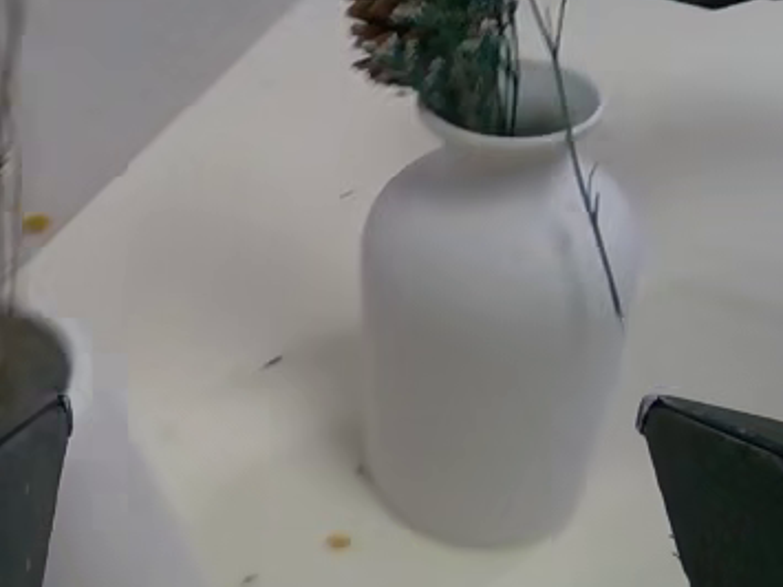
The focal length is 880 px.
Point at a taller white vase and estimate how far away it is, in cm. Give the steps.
Position in the image: (497, 332)
Edges: (365, 308), (612, 303)
Size in pixels = √((612 − 365)² + (308 − 303)²) = 247 px
True size ≈ 6.5 cm
Distance from the camera = focal length × true size ÷ size in pixels = 880 × 6.5 ÷ 247 = 23.2 cm
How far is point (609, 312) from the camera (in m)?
0.226
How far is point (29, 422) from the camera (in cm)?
9.1
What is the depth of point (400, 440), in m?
0.259
